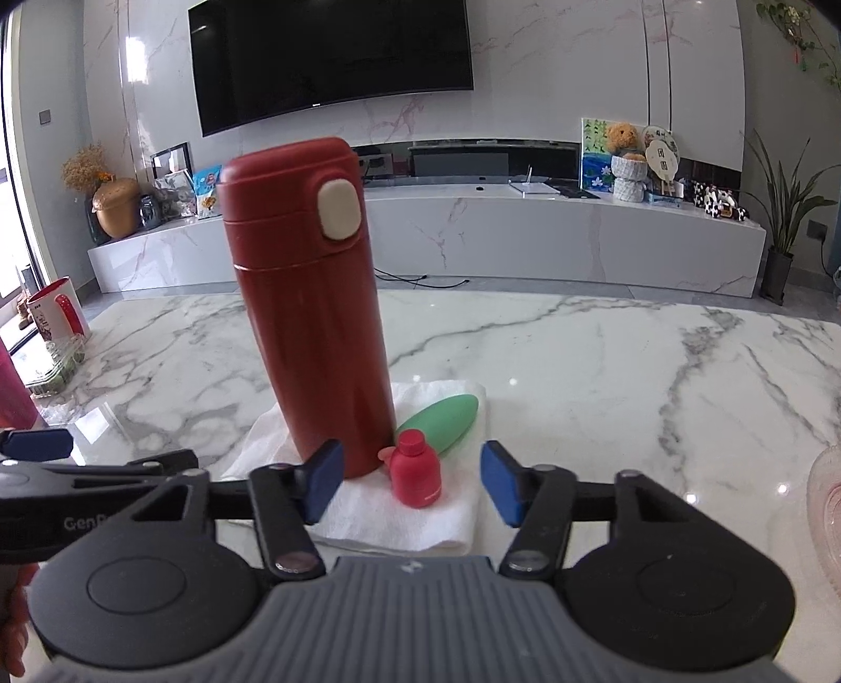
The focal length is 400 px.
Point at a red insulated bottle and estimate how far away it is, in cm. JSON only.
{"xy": [293, 207], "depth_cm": 13.4}
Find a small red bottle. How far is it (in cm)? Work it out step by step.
Location: (413, 463)
Edges: (389, 473), (439, 464)
Apparent size = sqrt((439 - 389)^2 + (473 - 464)^2) = 51 px
Actual size ≈ 2.6 cm
Depth = focal length * actual size / apparent size = 400 * 2.6 / 51 = 20.4 cm
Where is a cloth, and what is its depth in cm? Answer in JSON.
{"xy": [363, 518], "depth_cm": 19.5}
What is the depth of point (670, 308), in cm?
36.7
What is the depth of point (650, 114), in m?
1.140
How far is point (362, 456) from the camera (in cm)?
21.5
